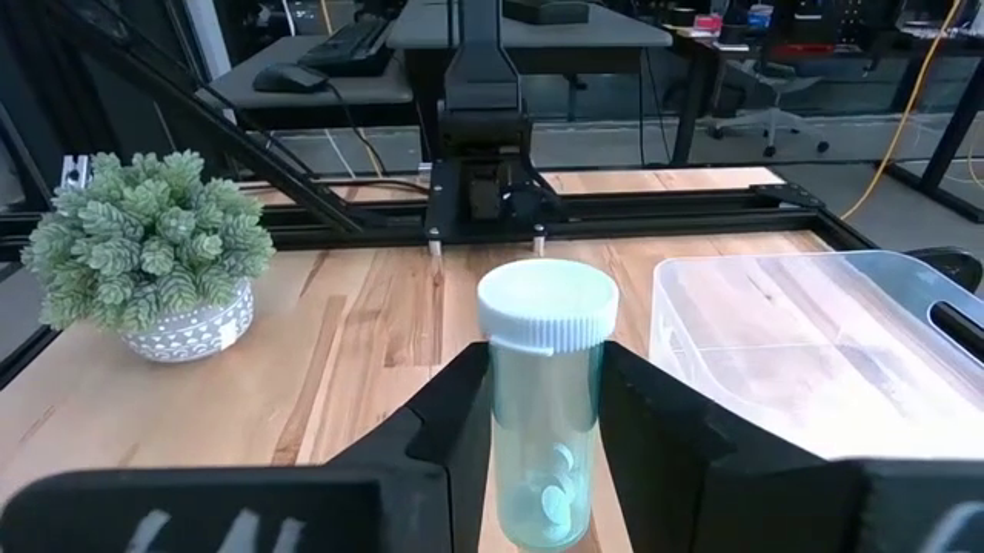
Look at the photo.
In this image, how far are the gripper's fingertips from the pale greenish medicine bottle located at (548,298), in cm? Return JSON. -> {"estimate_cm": 1.9}
